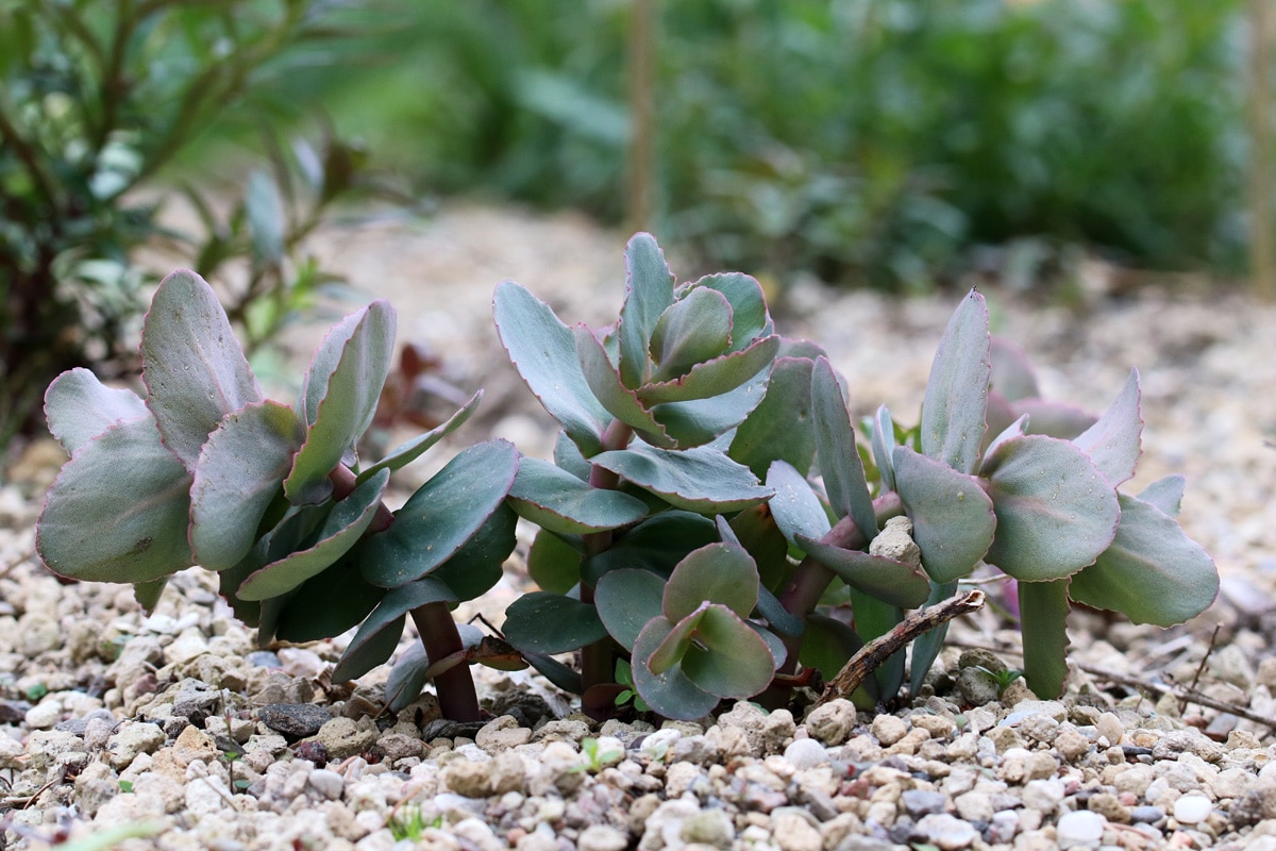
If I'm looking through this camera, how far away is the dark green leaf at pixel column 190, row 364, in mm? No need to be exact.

478 millimetres.

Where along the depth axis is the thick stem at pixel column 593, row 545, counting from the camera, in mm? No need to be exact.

513 millimetres.

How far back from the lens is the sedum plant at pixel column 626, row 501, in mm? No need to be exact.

486 millimetres.

